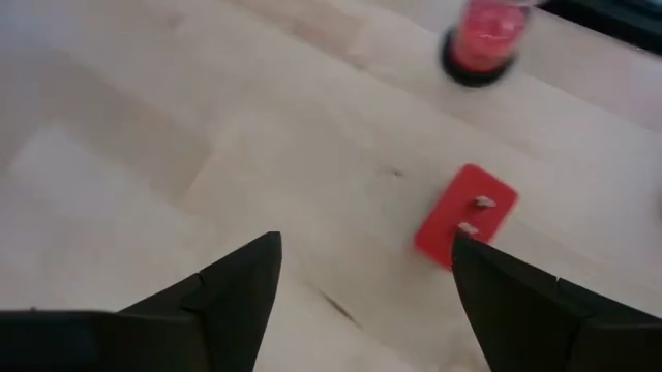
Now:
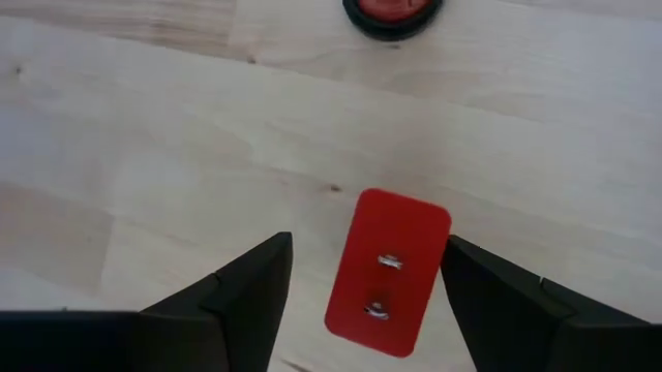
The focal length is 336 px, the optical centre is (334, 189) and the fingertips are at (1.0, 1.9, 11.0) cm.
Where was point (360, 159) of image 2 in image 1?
[421, 157]
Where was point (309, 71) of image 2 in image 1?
[403, 89]
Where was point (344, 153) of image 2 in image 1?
[411, 150]
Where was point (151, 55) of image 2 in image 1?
[285, 42]
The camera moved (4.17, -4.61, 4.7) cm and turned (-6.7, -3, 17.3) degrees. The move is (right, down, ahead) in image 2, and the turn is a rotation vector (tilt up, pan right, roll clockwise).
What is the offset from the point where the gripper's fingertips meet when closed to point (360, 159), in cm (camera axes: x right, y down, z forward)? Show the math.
Same point in image 1: (421, 157)
Lens distortion: small
With the camera's turn undone = (421, 157) rotated by (6.7, 3, -17.3) degrees = (422, 88)
Shift in y = 88 - 159 = -71 px
Pixels from centre = 88 - 189 = -101 px
Depth = (focal length * move down - pixels from centre * move ahead) / shift = (336 * (-4.61) - (-101) * 4.7) / (-71) = (-1548.96 - (-474.7)) / (-71) = -1074.26 / (-71) = 15.1 cm
Right of the camera = (x - centre x) * depth / focal length = (360 - 334) * 15.1 / 336 = 1.2 cm
Down from the camera = (y - centre y) * depth / focal length = (159 - 189) * 15.1 / 336 = -1.3 cm
From the fingertips = (right, down, depth) - fingertips = (1.2, -1.3, 15.1) - (1.0, 1.9, 11.0) = (0.2, -3.2, 4.1) cm
If I closed now, would that point be between the fingertips? no
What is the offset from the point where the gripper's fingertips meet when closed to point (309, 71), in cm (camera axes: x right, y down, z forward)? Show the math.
Same point in image 1: (403, 89)
Lens distortion: small
With the camera's turn undone = (403, 89) rotated by (6.7, 3, -17.3) degrees = (384, 24)
Shift in x = 384 - 309 = 75 px
Pixels from centre = 384 - 334 = 50 px
Depth = (focal length * move right - pixels from centre * move ahead) / shift = (336 * 4.17 - 50 * 4.7) / 75 = (1401.12 - 235) / 75 = 1166.12 / 75 = 15.5 cm
Right of the camera = (x - centre x) * depth / focal length = (309 - 334) * 15.5 / 336 = -1.2 cm
Down from the camera = (y - centre y) * depth / focal length = (71 - 189) * 15.5 / 336 = -5.4 cm
From the fingertips = (right, down, depth) - fingertips = (-1.2, -5.4, 15.5) - (1.0, 1.9, 11.0) = (-2.2, -7.3, 4.5) cm
If I closed now, would that point be between the fingertips? no
